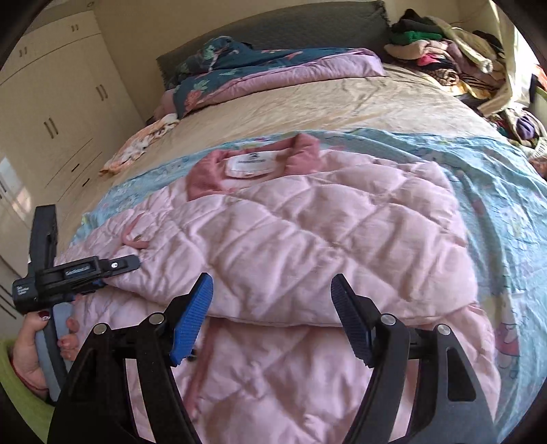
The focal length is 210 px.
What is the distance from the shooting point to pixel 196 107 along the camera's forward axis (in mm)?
1058

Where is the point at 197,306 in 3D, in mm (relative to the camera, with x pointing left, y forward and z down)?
(35, 90, 39)

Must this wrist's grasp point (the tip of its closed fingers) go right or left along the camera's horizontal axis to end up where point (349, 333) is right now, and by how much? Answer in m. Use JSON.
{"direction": "right", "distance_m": 0.033}

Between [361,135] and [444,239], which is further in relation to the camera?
[361,135]

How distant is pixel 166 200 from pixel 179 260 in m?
0.20

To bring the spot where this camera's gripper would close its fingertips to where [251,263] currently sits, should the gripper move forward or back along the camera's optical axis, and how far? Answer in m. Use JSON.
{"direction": "forward", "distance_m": 0.042}

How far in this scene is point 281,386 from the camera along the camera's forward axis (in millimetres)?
123

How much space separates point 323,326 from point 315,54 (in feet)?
4.01

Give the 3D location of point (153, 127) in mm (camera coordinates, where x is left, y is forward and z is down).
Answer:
(670, 955, -547)

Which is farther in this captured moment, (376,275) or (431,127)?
(431,127)

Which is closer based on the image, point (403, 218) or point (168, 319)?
point (168, 319)

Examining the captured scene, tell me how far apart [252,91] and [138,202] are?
2.743 feet

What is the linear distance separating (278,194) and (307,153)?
0.364 ft

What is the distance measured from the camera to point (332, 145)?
0.37 m

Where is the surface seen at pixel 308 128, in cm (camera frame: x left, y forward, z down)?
(-8.7, 46.0, -22.7)

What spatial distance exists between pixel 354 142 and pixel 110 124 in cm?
265.2

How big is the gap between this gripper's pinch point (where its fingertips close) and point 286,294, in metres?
0.03

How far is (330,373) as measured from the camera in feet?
0.40

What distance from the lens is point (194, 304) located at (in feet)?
0.28

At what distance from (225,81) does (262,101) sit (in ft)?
1.18

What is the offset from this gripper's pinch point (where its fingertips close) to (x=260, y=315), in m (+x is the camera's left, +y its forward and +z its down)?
(0.010, 0.019, 0.032)

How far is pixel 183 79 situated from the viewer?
3.732 feet

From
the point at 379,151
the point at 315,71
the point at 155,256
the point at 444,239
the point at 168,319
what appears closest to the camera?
the point at 168,319

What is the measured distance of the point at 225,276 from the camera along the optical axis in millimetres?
170

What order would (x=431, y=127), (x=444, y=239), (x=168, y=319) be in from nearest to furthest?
(x=168, y=319), (x=444, y=239), (x=431, y=127)

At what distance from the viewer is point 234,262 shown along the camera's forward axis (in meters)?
0.17

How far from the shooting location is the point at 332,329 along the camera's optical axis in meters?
0.15
